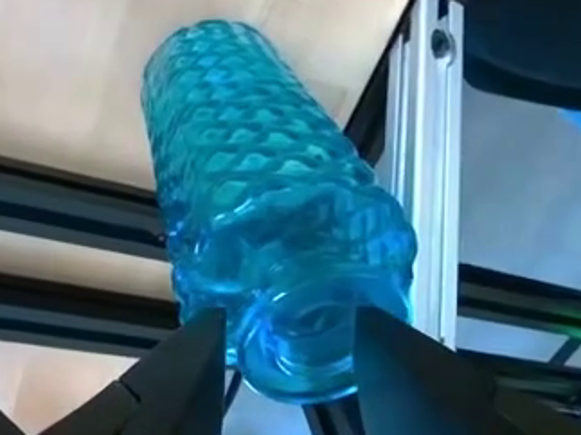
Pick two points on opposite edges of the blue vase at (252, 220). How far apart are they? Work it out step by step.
Physical span: about 5.4 cm
Opposite edges: (173, 284), (351, 142)
Apparent span = sqrt((351 - 173)^2 + (284 - 142)^2) = 228 px
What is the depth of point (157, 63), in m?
0.20
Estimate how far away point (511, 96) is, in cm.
24.7
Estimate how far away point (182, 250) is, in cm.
12.5
